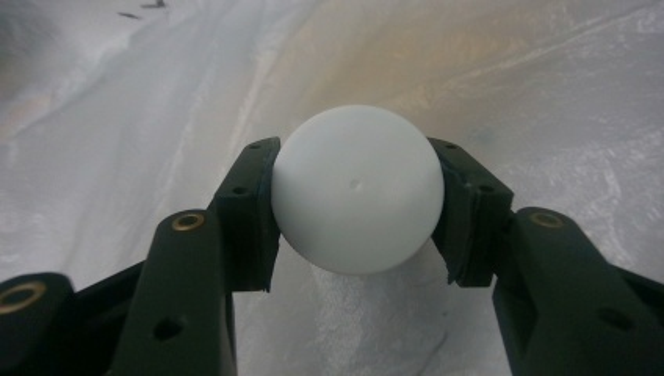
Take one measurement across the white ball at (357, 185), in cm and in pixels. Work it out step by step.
Actual size ≈ 4.8 cm
Endpoints: (357, 105), (357, 273)
Size in pixels = 273 - 105 = 168 px
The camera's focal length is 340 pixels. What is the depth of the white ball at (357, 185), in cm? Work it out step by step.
Distance from the camera = focal length · actual size / size in pixels = 340 · 4.8 / 168 = 9.7 cm
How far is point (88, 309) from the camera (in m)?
0.07
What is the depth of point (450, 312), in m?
0.12
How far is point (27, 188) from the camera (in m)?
0.22
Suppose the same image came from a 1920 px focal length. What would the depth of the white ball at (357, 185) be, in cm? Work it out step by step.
Distance from the camera = focal length · actual size / size in pixels = 1920 · 4.8 / 168 = 54.9 cm
